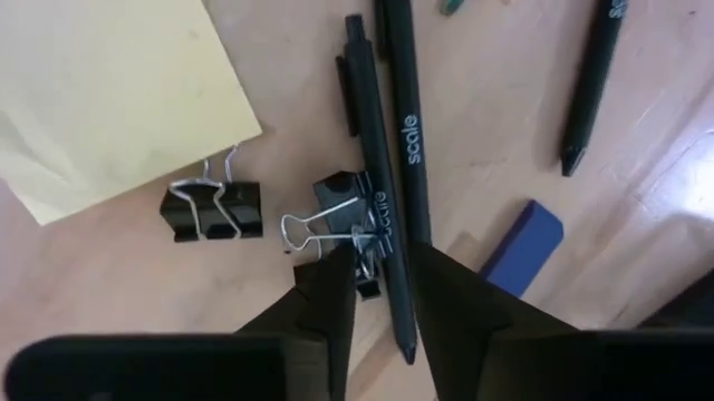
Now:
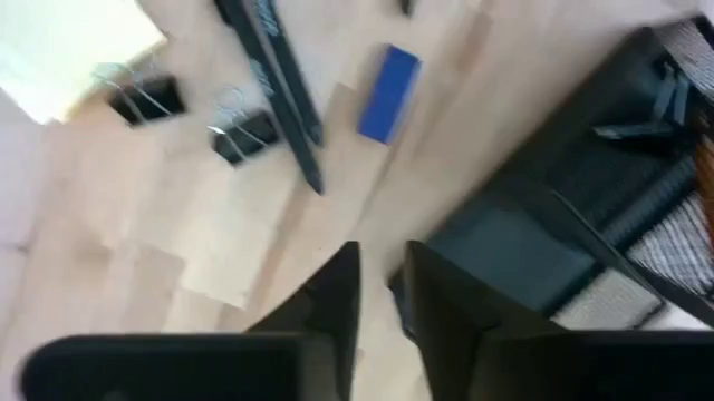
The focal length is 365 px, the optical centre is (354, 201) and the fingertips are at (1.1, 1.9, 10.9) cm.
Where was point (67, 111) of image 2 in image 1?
[87, 203]
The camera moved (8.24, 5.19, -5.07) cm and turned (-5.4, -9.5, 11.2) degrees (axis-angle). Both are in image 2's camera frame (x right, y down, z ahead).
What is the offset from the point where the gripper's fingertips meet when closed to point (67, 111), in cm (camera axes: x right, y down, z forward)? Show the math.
In image 1: (87, 203)
Lens distortion: small
Without the rotation = (87, 203) rotated by (5.4, 9.5, -11.2) degrees = (172, 211)
Disparity in x = 172 - 67 = 105 px
Pixels from centre = 172 - 354 = -182 px
Depth = (focal length * move right - pixels from centre * move ahead) / disparity = (365 * 8.24 - (-182) * (-5.07)) / 105 = (3007.6 - 922.74) / 105 = 2084.86 / 105 = 19.9 cm
Right of the camera ~ -15.9 cm
Down from the camera ~ -5.0 cm
From the fingertips = (right, down, depth) - fingertips = (-15.9, -5.0, 19.9) - (1.1, 1.9, 10.9) = (-17.0, -6.9, 9.0) cm
Between the fingers? no
